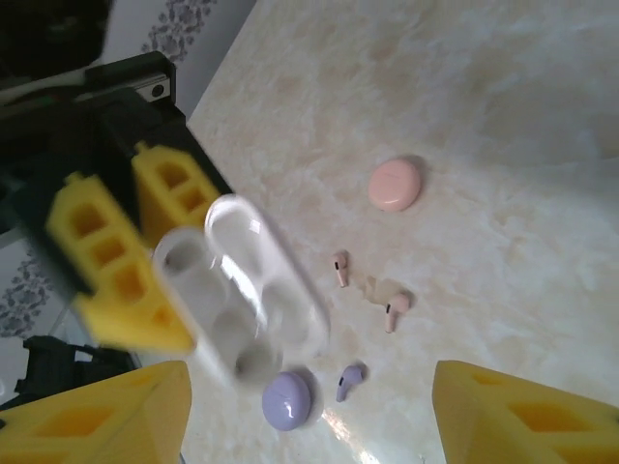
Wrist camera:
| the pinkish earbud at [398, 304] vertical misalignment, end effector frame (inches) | 4.4 down |
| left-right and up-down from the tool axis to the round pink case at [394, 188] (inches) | 2.9 to the right, then 1.4 down |
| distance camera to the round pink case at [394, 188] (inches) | 13.1 |
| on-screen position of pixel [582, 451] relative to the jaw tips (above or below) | below |
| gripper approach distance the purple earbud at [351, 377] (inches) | 6.3 |
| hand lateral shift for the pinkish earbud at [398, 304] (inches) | 2.8 to the right |
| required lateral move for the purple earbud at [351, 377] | right |
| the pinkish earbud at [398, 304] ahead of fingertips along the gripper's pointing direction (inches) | 7.2 |
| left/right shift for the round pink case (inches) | 2.9 to the right |
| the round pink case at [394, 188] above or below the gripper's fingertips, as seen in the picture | above |
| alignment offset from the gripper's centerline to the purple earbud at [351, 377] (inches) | 1.3 to the right, then 6.6 down |
